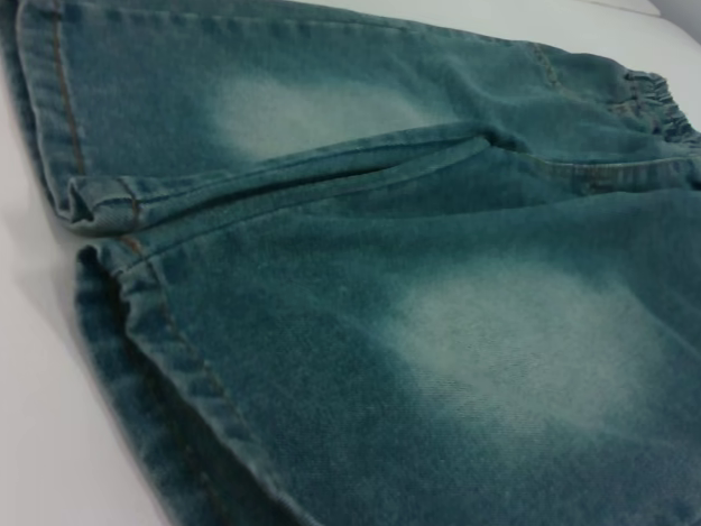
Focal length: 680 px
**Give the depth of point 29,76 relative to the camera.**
around 11.3 inches

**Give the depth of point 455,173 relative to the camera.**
around 13.7 inches

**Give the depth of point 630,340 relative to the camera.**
around 13.5 inches

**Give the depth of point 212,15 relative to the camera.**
around 15.0 inches

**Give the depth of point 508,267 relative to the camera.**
around 13.2 inches

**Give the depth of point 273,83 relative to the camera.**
around 14.4 inches

